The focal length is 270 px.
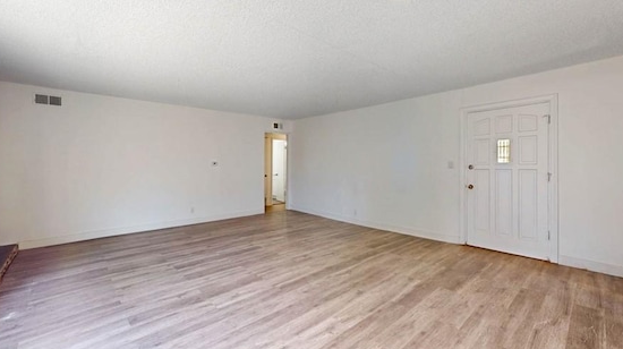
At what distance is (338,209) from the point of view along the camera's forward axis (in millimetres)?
6272

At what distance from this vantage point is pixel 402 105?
5.03 metres

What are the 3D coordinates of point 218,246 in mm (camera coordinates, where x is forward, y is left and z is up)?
(4066, 1429, -1084)

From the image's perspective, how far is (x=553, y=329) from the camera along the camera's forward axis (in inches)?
86.5

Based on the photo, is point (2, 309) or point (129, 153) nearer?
point (2, 309)

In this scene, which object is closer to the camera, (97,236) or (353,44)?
(353,44)

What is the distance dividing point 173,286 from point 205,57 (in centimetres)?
244

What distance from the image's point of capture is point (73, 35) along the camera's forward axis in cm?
229

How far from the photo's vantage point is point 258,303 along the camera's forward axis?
8.02 feet

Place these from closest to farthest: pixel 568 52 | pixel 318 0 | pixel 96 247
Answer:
pixel 318 0, pixel 568 52, pixel 96 247

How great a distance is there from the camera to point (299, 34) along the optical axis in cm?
239

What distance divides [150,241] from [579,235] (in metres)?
5.86

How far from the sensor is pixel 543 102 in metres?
3.69

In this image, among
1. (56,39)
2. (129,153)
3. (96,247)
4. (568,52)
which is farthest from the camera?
(129,153)

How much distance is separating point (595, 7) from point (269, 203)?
23.5 ft

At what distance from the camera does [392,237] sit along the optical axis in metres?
4.81

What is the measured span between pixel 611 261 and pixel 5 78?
26.0ft

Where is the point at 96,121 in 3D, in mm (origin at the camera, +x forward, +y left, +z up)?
(4342, 3635, 895)

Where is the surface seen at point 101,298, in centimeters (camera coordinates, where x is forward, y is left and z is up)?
(243, 195, -114)

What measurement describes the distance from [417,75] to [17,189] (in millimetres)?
5896

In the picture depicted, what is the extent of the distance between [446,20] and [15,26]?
358cm

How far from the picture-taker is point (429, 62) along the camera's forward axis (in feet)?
10.4

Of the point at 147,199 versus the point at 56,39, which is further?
the point at 147,199
